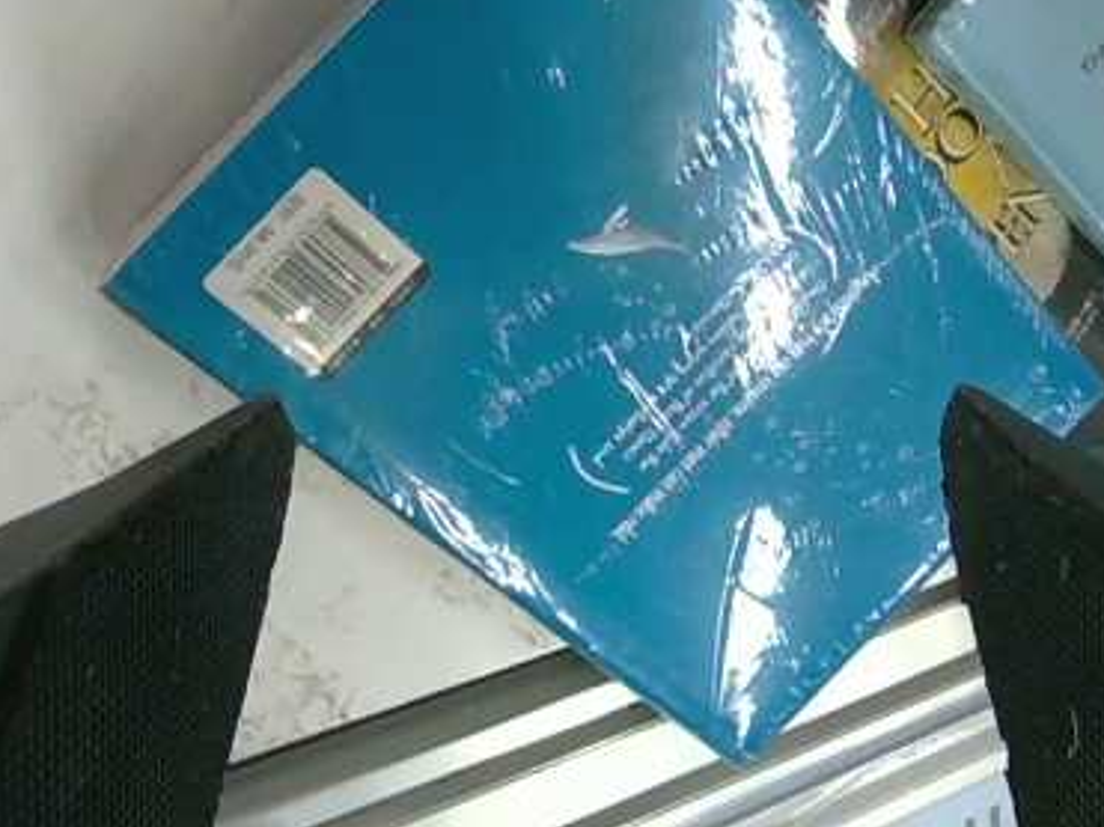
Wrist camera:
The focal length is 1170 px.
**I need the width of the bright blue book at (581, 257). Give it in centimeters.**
Something like 14.7 cm.

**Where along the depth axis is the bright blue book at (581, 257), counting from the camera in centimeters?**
The bright blue book at (581, 257) sits about 26.6 cm away.

